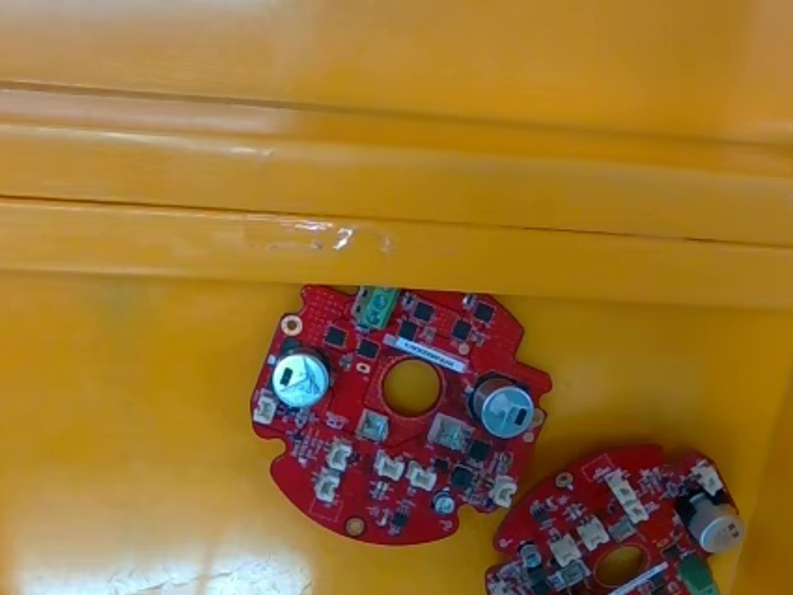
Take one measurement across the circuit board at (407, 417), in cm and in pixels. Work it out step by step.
Actual size ≈ 9.3 cm
Endpoints: (252, 407), (540, 426)
Size in the image = √((540 - 252)² + (426 - 407)²) = 289 px
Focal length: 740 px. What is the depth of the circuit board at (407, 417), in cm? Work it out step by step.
Distance = focal length · actual size / size in the image = 740 · 9.3 / 289 = 23.8 cm
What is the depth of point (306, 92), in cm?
20.3
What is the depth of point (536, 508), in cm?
24.8
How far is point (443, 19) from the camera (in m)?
0.20
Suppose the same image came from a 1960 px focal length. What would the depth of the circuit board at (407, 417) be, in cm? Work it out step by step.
Distance = focal length · actual size / size in the image = 1960 · 9.3 / 289 = 63.1 cm
